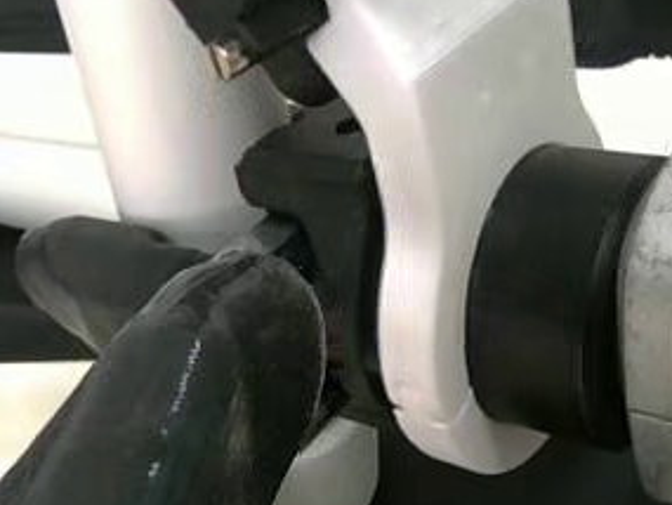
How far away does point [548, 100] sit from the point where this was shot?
The range from the camera to point [548, 100] is 0.139 meters.
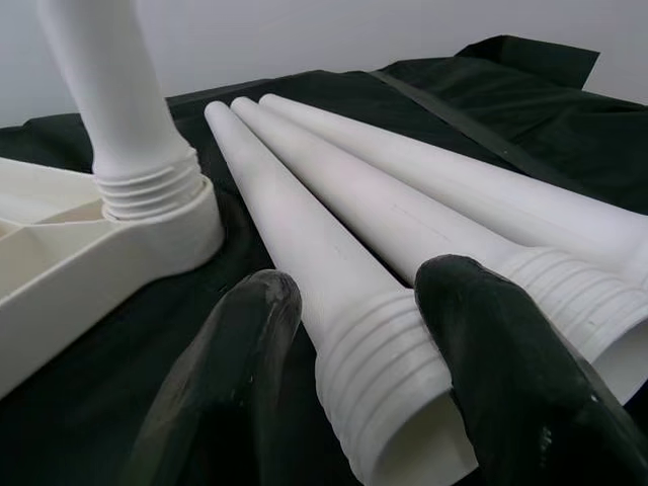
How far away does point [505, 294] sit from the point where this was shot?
The range from the camera to point [505, 294] is 0.073 meters.
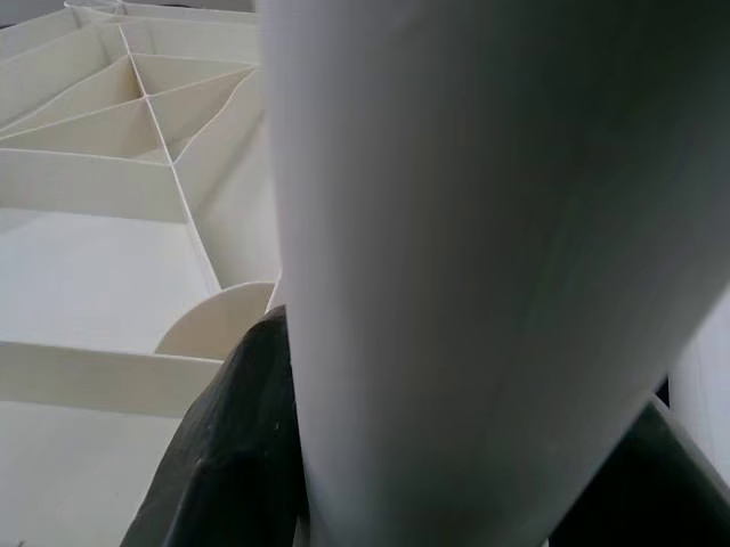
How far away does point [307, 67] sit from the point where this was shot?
The range from the camera to point [307, 67] is 0.042 meters.
